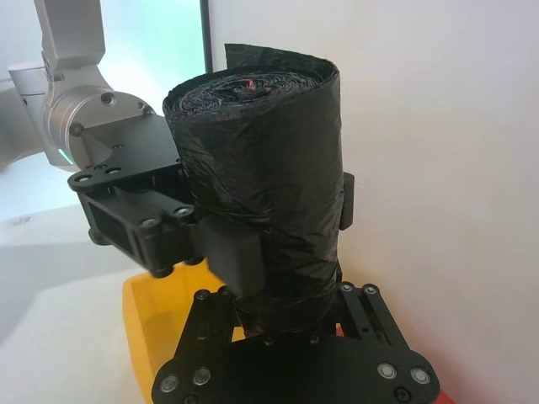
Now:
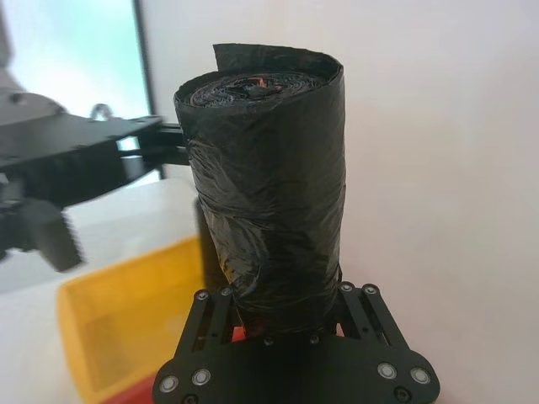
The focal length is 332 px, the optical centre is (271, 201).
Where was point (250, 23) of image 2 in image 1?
[329, 20]
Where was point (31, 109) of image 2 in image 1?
[122, 110]
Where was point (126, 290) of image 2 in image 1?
[186, 290]
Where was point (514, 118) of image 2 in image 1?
out of view
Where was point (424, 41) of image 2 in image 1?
out of view
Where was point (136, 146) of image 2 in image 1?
hidden
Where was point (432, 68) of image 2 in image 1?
out of view
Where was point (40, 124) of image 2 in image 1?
[131, 124]
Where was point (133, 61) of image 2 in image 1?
[198, 59]
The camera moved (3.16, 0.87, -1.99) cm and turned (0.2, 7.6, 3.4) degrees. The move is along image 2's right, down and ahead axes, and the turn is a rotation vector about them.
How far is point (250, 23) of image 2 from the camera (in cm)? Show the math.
In image 1: (329, 20)
Lens distortion: small
Without the rotation = (329, 20) rotated by (-0.2, -7.6, -3.4) degrees = (274, 22)
Parallax in x = 274 − 250 = 24 px
Pixels from centre = 274 − 271 = 3 px
Depth = (focal length × move right − pixels from centre × move ahead) ÷ parallax = (332 × 3.16 − 3 × (-1.99)) ÷ 24 = (1049.12 − (-5.97)) ÷ 24 = 1055.09 ÷ 24 = 44.0 cm
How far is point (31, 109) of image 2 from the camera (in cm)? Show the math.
In image 1: (122, 110)
Lens distortion: small
Without the rotation = (122, 110) rotated by (-0.2, -7.6, -3.4) degrees = (60, 116)
Parallax in x = 60 − 31 = 29 px
Pixels from centre = 60 − 271 = -211 px
Depth = (focal length × move right − pixels from centre × move ahead) ÷ parallax = (332 × 3.16 − (-211) × (-1.99)) ÷ 29 = (1049.12 − 419.89) ÷ 29 = 629.23 ÷ 29 = 21.7 cm
